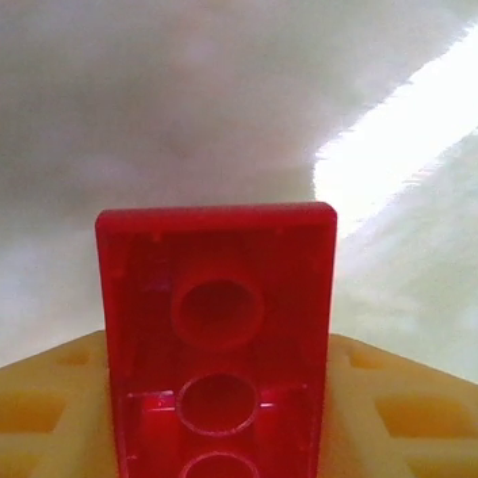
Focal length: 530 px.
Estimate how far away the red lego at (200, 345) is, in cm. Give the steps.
True span ≈ 3.0 cm
Opposite edges: (107, 345), (327, 345)
Span in pixels = 327 - 107 = 220 px
Depth = focal length · true span / span in pixels = 530 · 3.0 / 220 = 7.2 cm
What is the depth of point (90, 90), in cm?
10.8
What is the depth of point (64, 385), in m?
0.070
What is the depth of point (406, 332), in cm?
13.1
